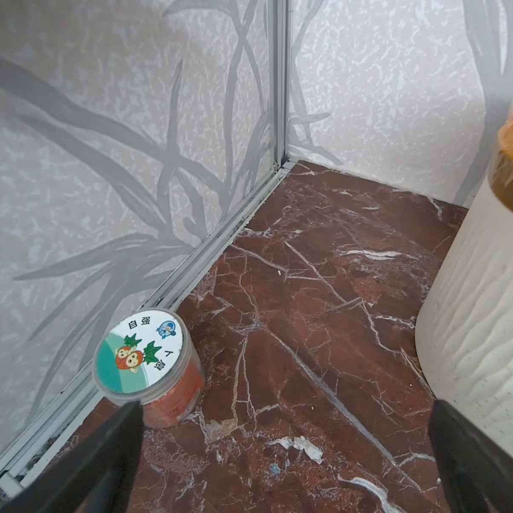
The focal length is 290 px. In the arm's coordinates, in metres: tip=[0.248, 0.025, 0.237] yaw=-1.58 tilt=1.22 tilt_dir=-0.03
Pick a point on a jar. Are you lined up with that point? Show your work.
Jar: pixel (148, 367)
Spot straight below the gripper: (274, 501)
Gap right in the picture ≈ -0.112 m
Gap up in the picture ≈ 0.080 m
Picture right, in the arm's axes = (cos(yaw), sin(yaw)) = (cos(-1.58), sin(-1.58)) = (-0.009, -1.000)
Picture up, in the arm's axes = (-sin(yaw), cos(yaw)) = (1.000, -0.009)
Move = gap right · picture right + gap up · picture up = -0.112 · (-0.009, -1.000) + 0.080 · (1.000, -0.009) = (0.081, 0.111) m
Goal = tip + move = (0.248, 0.025) + (0.081, 0.111) = (0.329, 0.136) m
Length of the move = √(0.081² + 0.111²) = 0.137 m
Lined up (within 0.02 m)? 0.137 ≥ 0.02, so no
